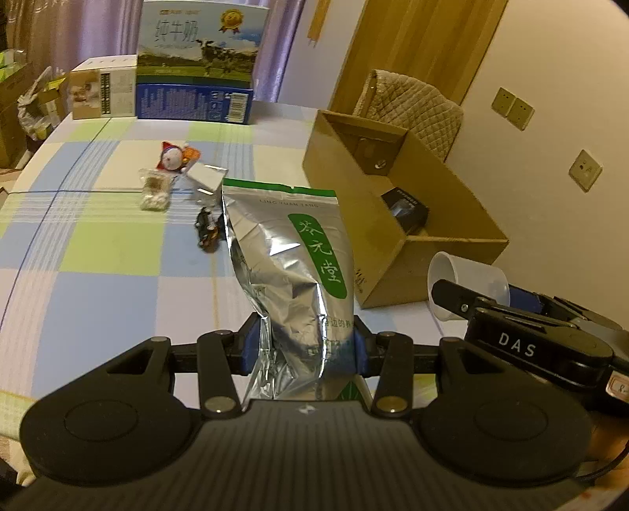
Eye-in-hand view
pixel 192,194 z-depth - 45 cm
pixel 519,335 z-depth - 11 cm
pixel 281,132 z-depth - 68 cm
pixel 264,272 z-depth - 14 cm
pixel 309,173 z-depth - 55 cm
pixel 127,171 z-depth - 44 cm
